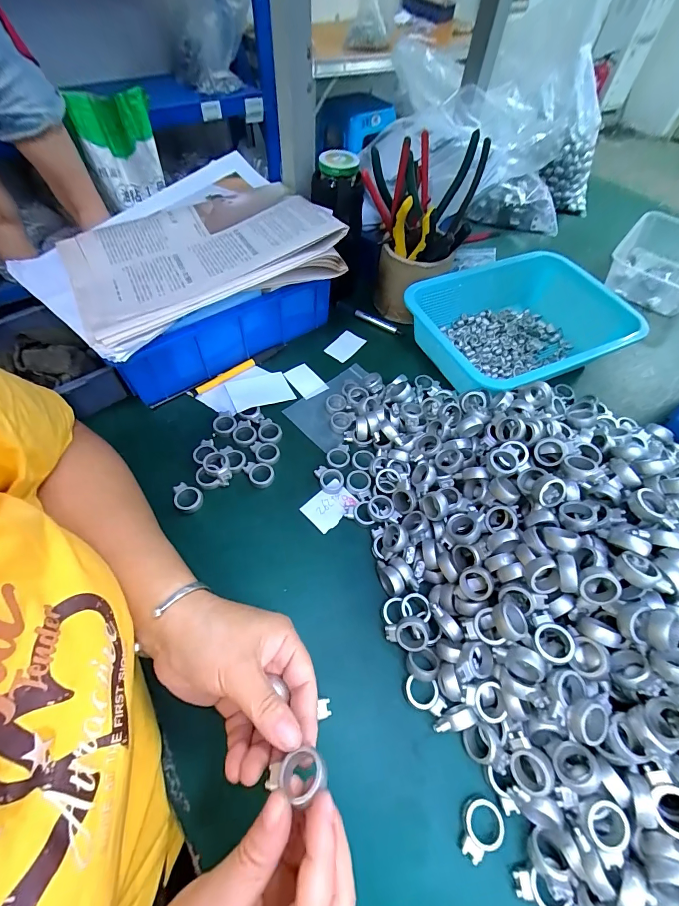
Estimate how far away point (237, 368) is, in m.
0.466
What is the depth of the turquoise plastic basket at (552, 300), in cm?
49.0
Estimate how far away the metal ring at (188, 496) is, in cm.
37.5
